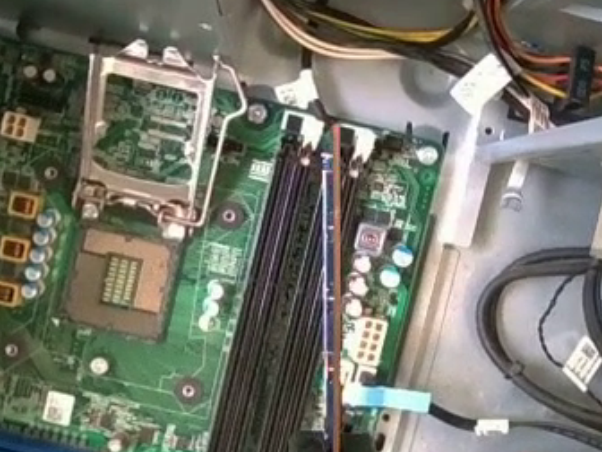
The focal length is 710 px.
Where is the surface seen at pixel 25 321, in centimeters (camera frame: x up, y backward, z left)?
(-4.0, -28.8, 11.4)

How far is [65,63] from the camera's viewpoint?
11.19 inches

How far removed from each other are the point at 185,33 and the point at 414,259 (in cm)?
13.2

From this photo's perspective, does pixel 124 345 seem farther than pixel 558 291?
No

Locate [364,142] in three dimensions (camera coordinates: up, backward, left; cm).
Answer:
(3.2, -27.7, -2.5)

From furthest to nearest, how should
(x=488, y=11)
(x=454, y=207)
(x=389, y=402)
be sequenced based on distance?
(x=454, y=207) > (x=389, y=402) > (x=488, y=11)

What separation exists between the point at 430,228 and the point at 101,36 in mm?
157

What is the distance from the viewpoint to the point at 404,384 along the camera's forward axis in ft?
1.012

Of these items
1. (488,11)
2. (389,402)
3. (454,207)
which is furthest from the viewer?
(454,207)

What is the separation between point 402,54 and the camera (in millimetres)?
293

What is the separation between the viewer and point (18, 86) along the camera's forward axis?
284 mm

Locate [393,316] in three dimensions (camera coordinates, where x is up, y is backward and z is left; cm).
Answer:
(-3.8, -29.6, -3.8)

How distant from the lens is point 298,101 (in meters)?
0.297

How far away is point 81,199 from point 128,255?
29 mm

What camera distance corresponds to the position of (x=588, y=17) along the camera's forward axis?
243 mm

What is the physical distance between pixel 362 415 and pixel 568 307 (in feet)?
0.340

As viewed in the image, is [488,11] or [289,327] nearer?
[488,11]

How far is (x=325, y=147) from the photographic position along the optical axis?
11.29 inches

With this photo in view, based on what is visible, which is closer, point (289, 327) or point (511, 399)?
point (289, 327)

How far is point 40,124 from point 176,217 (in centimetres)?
6.7

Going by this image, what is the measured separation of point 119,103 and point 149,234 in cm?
5.4

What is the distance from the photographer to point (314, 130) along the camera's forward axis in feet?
0.897

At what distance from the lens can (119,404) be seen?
0.958 ft
